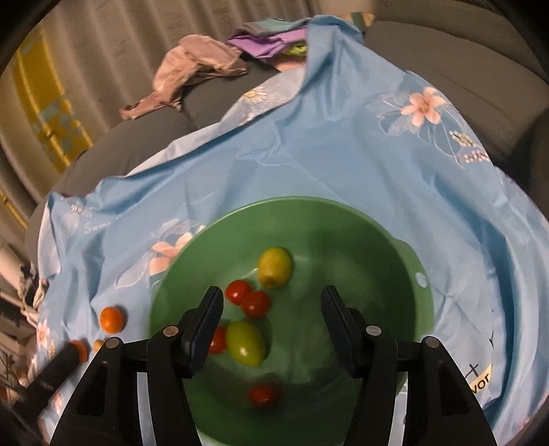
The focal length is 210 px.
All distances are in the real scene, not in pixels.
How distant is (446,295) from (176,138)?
1.964ft

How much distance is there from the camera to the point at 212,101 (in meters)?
0.440

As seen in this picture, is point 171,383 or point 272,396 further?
point 272,396

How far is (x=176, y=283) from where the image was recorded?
0.596 feet

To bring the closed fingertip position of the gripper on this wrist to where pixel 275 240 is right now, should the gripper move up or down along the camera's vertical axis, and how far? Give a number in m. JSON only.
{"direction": "up", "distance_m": 0.031}

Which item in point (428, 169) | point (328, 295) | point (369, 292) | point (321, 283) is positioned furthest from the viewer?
point (428, 169)

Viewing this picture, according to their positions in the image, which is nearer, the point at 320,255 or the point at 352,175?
the point at 320,255

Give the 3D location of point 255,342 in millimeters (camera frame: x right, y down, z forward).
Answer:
(-16, 92, 164)

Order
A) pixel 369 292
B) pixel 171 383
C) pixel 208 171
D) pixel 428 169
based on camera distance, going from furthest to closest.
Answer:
1. pixel 208 171
2. pixel 428 169
3. pixel 369 292
4. pixel 171 383

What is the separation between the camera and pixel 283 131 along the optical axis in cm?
40.1

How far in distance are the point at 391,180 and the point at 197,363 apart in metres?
0.325

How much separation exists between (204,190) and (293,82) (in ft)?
1.088

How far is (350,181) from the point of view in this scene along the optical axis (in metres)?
0.301

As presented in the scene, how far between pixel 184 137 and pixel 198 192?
186 mm

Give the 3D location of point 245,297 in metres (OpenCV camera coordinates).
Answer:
(-0.027, 0.060, 0.198)

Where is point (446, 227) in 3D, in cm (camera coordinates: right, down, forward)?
(22.1, -1.0, 20.4)

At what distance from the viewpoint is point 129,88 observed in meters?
0.577

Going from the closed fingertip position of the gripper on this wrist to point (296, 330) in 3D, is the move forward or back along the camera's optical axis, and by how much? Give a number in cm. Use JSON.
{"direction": "forward", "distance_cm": 5.5}

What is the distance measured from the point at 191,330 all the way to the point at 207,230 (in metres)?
0.132

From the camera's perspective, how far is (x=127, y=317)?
24.5cm

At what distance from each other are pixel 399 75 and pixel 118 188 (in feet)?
2.495

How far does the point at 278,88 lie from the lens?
1.345ft

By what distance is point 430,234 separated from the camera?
0.203 m

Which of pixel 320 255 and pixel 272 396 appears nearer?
pixel 272 396

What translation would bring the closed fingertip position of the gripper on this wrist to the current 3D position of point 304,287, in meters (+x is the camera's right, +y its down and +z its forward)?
(0.030, 0.016, 0.080)

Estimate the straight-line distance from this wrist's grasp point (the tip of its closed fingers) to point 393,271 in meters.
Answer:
0.084

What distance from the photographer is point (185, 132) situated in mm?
462
